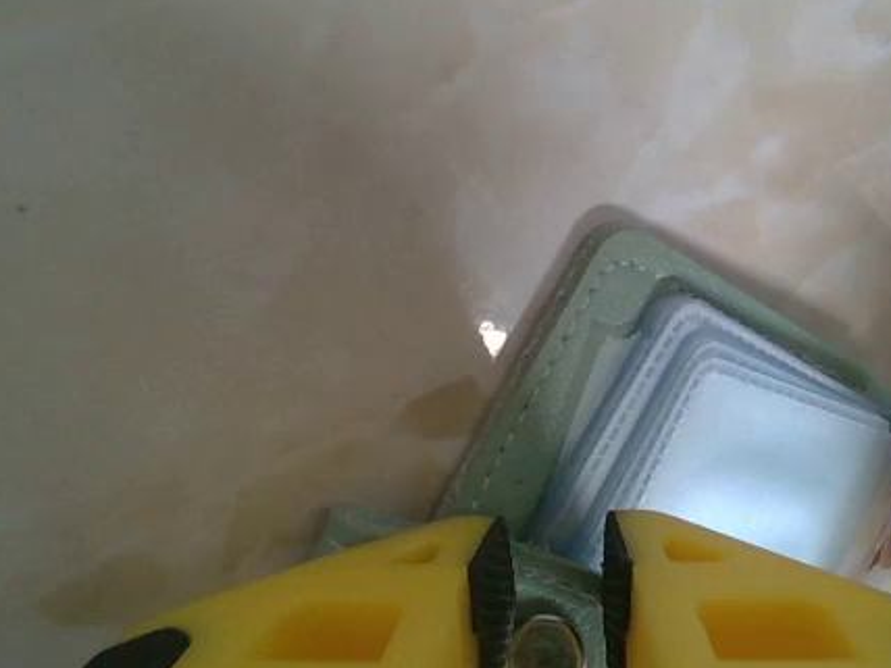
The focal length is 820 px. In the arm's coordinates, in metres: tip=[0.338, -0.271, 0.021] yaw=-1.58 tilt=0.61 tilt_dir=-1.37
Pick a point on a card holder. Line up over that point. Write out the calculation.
Card holder: at (588, 346)
Going straight down, the gripper lands at: (545, 543)
Error right in the image ≈ 0.008 m
Error up in the image ≈ 0.021 m
Image right, in the arm's axes = (cos(yaw), sin(yaw)) = (cos(-1.58), sin(-1.58)) = (-0.009, -1.000)
Image up, in the arm's axes = (-sin(yaw), cos(yaw)) = (1.000, -0.009)
Move = error right · image right + error up · image up = 0.008 · (-0.009, -1.000) + 0.021 · (1.000, -0.009) = (0.021, -0.008) m
Target = tip + move = (0.338, -0.271) + (0.021, -0.008) = (0.359, -0.279) m
Distance to move = √(0.021² + (-0.008)²) = 0.022 m
Already lined up (within 0.02 m)? 0.022 ≥ 0.02, so no
